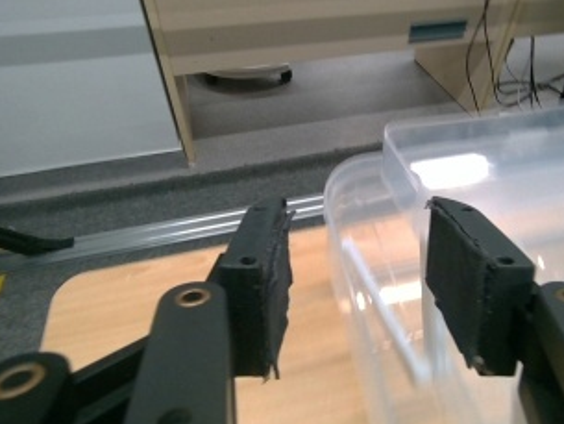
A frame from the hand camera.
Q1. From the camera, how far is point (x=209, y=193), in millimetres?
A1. Approximately 1360mm

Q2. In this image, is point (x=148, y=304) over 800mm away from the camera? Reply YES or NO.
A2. NO

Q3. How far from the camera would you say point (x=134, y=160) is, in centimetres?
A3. Approximately 138.9cm

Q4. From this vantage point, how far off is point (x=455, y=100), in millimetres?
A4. Approximately 1680mm

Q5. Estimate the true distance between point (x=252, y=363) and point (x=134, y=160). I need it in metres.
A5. Approximately 1.411m

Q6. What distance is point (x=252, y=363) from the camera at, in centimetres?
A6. Approximately 7.9cm

